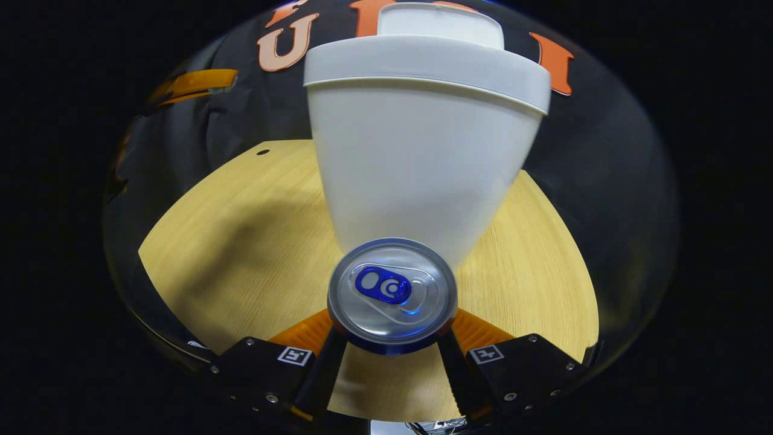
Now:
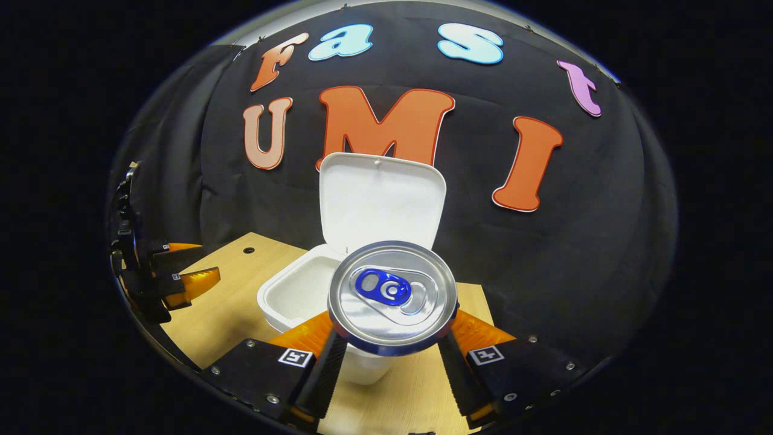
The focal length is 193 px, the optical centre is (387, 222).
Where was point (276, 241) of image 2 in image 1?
[294, 140]
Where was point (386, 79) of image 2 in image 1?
out of view
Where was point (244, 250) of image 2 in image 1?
[257, 153]
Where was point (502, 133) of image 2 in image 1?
out of view
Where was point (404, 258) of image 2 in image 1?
moved
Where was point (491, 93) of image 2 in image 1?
out of view
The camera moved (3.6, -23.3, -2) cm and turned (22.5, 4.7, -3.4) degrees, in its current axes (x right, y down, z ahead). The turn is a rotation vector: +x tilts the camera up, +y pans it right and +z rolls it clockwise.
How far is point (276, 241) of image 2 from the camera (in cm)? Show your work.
Same point in image 1: (294, 140)
Lens distortion: too large to triangulate
Estimated depth ≈ 74.6 cm
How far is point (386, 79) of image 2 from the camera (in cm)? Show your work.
Same point in image 1: out of view, so can't triangulate
Estimated depth ≈ 34.5 cm
